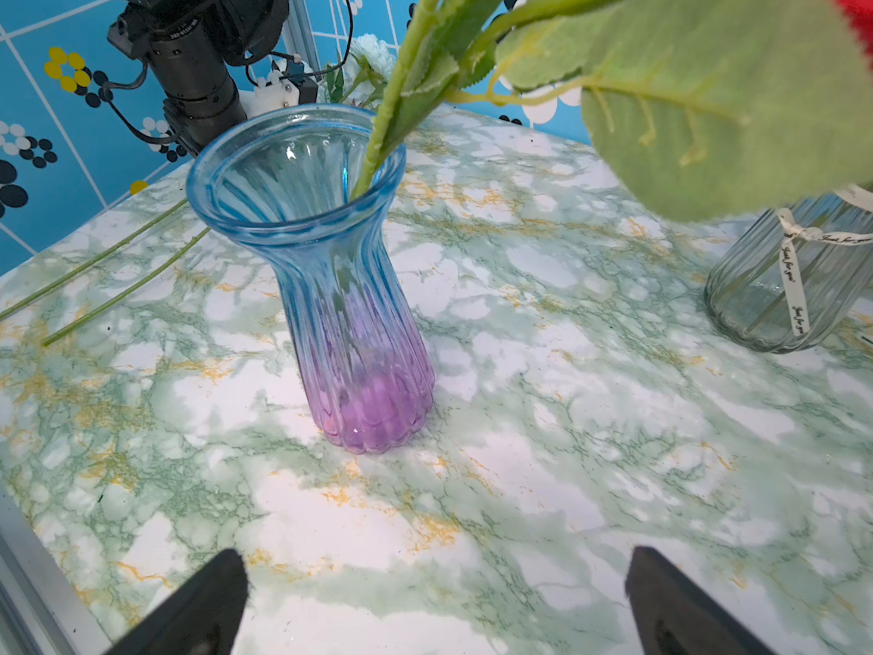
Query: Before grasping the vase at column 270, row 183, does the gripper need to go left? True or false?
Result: True
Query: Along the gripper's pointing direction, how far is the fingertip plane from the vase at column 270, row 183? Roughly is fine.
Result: 0.17 meters
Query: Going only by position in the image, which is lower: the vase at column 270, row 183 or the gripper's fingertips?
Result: The gripper's fingertips
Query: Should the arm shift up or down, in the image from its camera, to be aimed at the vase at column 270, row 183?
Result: Up
